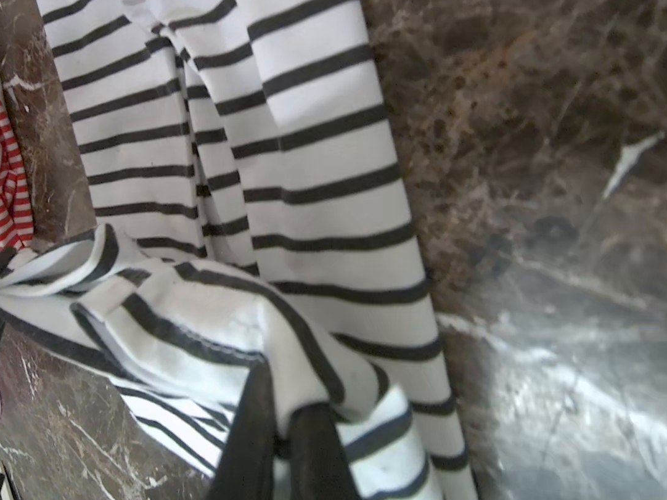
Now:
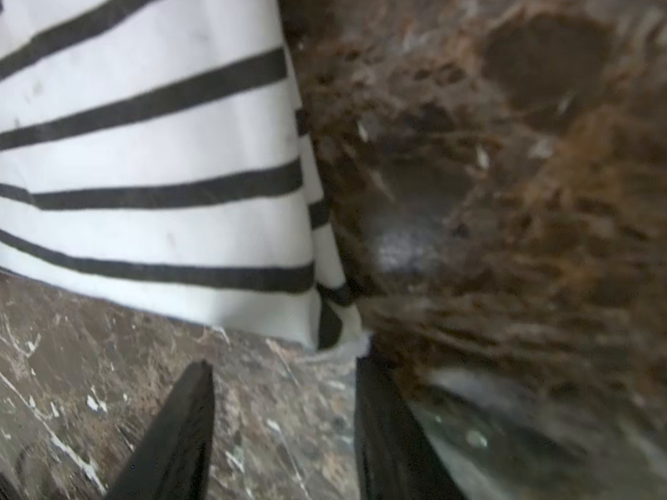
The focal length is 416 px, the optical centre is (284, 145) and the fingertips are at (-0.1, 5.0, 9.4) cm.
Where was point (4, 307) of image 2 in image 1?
[127, 443]
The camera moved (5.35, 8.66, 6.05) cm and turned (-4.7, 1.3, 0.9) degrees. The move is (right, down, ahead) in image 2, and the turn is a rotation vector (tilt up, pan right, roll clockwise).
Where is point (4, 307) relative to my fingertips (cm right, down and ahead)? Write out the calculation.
In image 1: (127, 443)
Lens distortion: small
Corrected for the turn = (127, 443) rotated by (4.7, -1.3, -0.9) degrees = (129, 399)
Shift in x = 129 - 4 = 125 px
Pixels from centre = 129 - 284 = -155 px
Depth = (focal length × move right - pixels from centre × move ahead) / shift = (416 × 5.35 - (-155) × 6.05) / 125 = (2225.6 - (-937.75)) / 125 = 3163.35 / 125 = 25.3 cm
Right of the camera ≈ -17.0 cm
Down from the camera ≈ 9.3 cm
Offset = (right, down, depth) - fingertips = (-17.0, 9.3, 25.3) - (-0.1, 5.0, 9.4) = (-16.9, 4.3, 15.9) cm
Would the fingertips close on that exact spot? no
